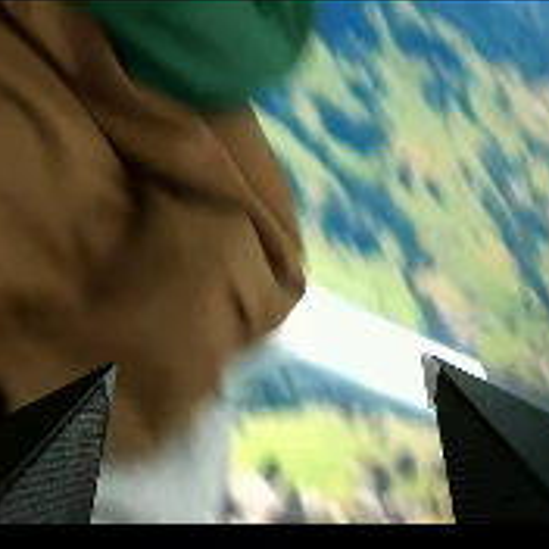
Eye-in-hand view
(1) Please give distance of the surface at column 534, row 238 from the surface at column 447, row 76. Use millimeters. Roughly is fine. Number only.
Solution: 130
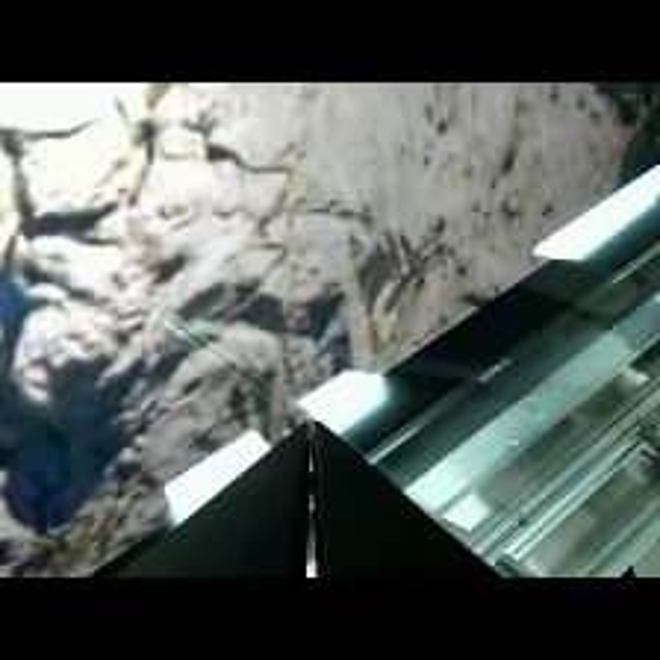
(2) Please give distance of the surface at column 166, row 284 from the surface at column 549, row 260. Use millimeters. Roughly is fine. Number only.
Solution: 271
